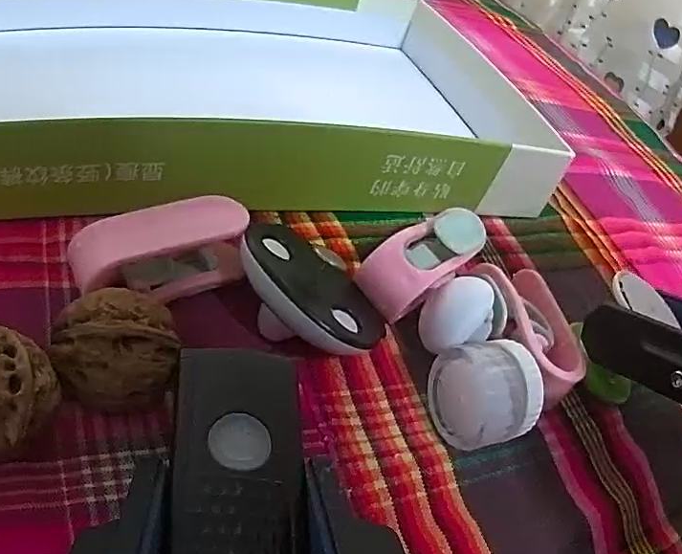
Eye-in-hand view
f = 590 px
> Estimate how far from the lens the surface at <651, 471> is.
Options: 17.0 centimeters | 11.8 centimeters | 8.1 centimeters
17.0 centimeters
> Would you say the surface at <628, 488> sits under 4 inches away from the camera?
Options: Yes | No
No
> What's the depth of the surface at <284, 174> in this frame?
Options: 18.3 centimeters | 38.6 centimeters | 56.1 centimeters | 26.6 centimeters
18.3 centimeters
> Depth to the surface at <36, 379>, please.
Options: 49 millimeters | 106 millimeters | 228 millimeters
106 millimeters
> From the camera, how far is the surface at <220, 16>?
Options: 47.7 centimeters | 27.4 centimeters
27.4 centimeters
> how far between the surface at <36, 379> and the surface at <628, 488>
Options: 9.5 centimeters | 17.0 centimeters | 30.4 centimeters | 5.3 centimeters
17.0 centimeters
